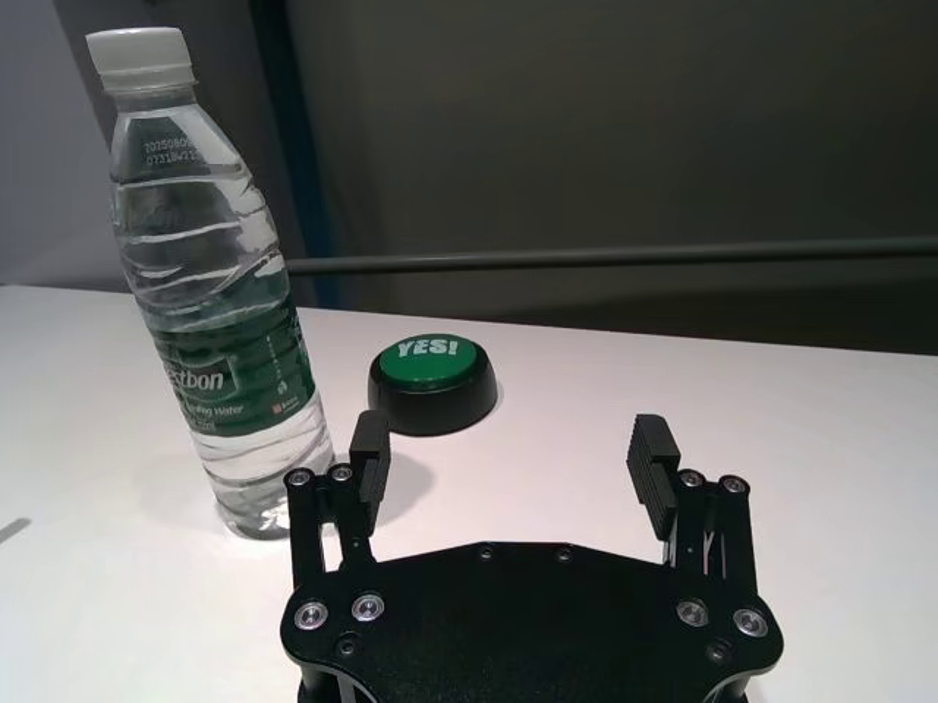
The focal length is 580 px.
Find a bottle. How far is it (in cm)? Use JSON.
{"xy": [194, 226], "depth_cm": 21.5}
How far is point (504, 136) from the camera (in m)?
0.865
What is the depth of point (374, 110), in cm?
88.0
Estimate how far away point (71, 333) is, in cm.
53.9
